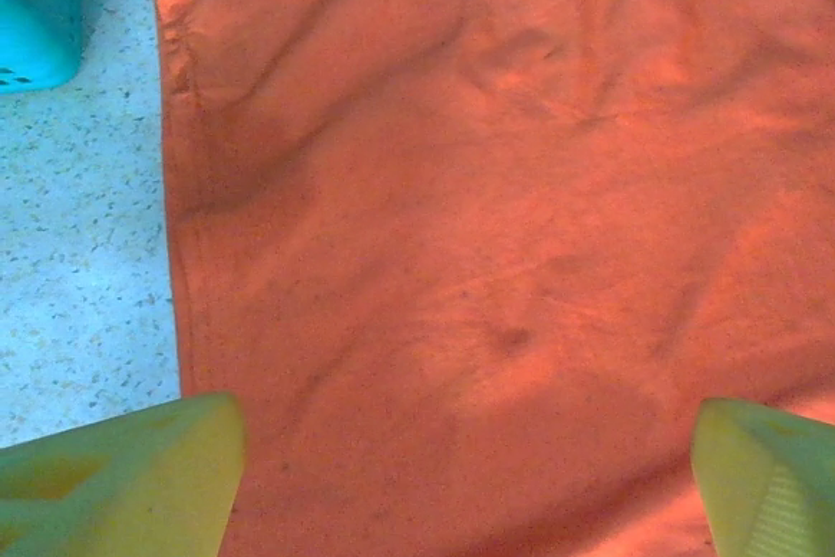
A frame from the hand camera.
With the orange cloth near (518, 193) as the reference, the teal basket near (59, 43) lies to the left in the picture.
best vertical move in the frame to get away from the teal basket near (59, 43): down
The vertical direction in the picture that takes the orange cloth near (518, 193) to the teal basket near (59, 43) is up.
